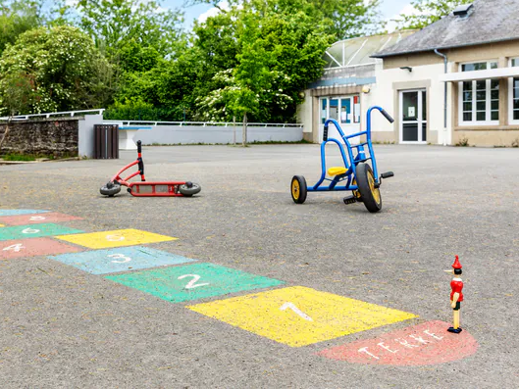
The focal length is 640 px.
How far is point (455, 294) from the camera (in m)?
3.115
